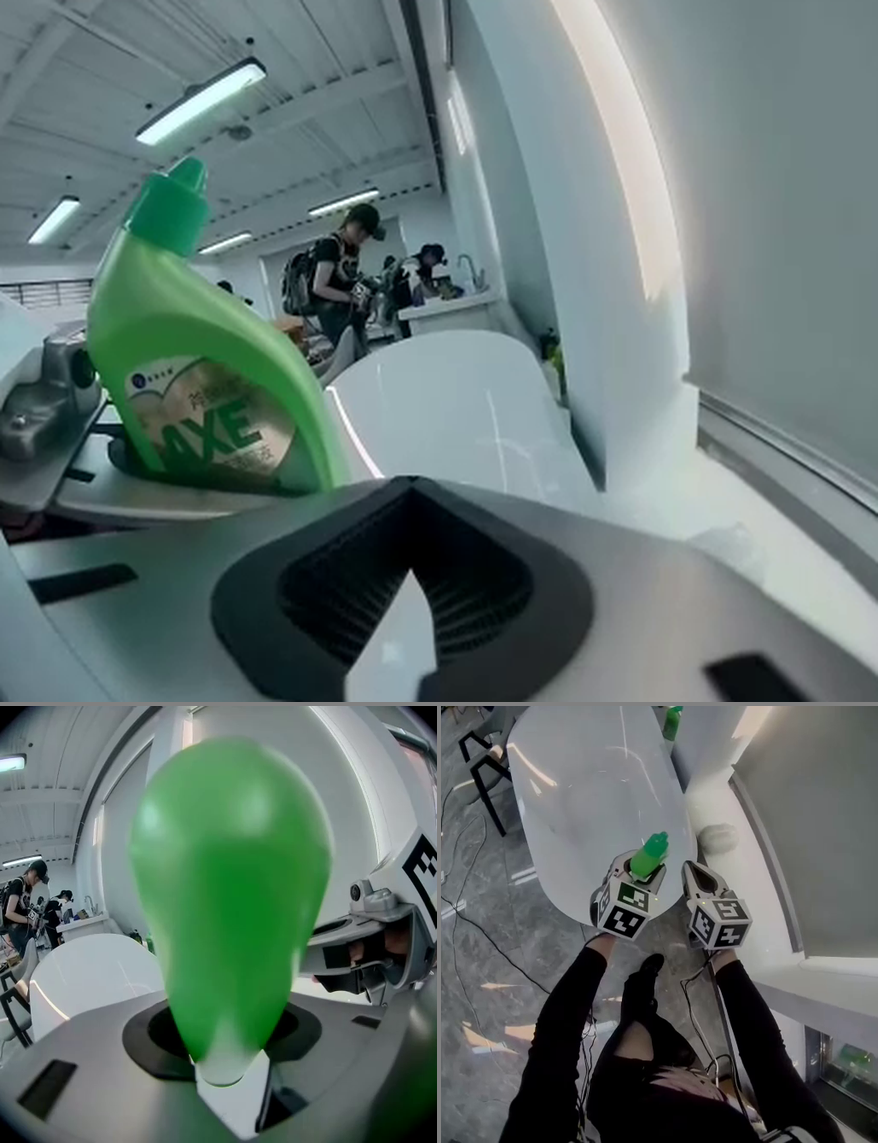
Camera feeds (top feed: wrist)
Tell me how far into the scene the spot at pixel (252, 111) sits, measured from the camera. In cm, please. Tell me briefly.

The z-distance from the camera to the spot at pixel (252, 111) is 215.5 centimeters.

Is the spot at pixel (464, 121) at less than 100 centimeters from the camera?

no

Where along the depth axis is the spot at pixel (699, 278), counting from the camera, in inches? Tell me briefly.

Measured from the camera, the spot at pixel (699, 278) is 16.2 inches away.

